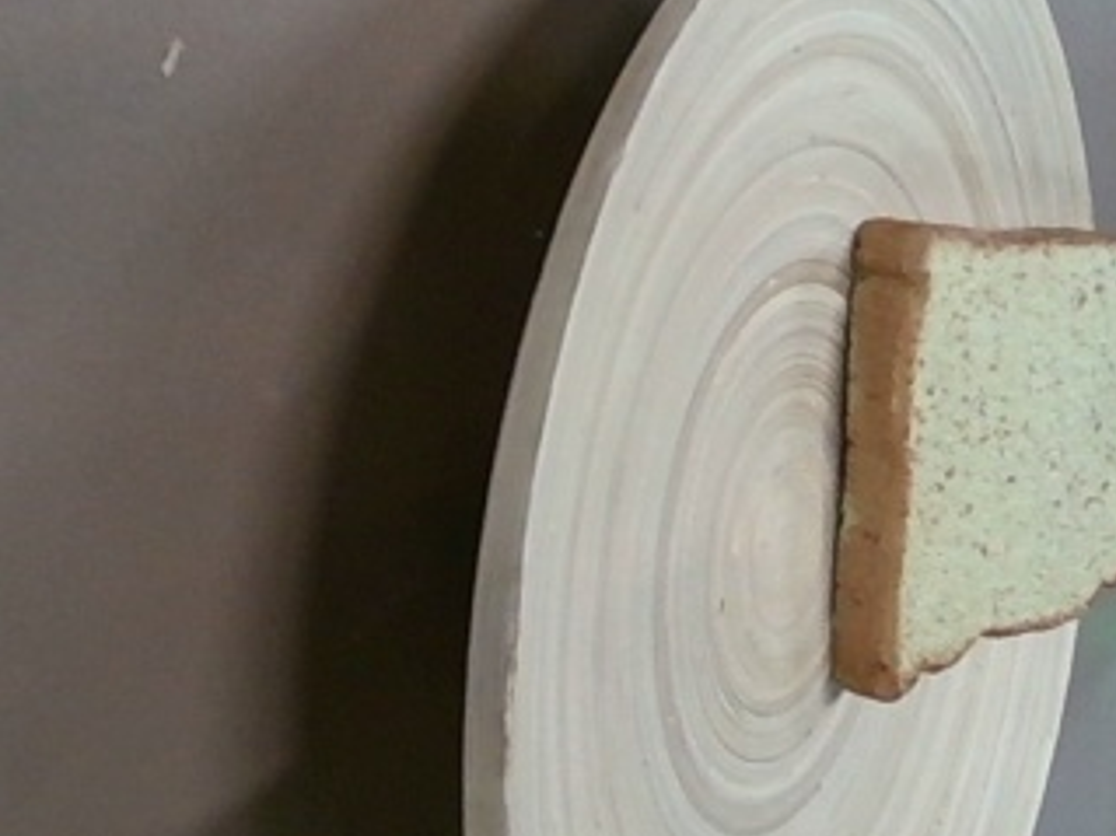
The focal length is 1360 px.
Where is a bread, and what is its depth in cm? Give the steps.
Location: (1016, 358)
Endpoints: (999, 635), (1024, 233)
Size in the image = sqrt((1024 - 999)^2 + (635 - 233)^2) = 403 px
Actual size: about 10.6 cm
Depth = focal length * actual size / size in the image = 1360 * 10.6 / 403 = 35.8 cm
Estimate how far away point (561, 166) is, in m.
0.25
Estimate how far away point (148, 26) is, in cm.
17.1
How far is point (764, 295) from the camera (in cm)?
28.9
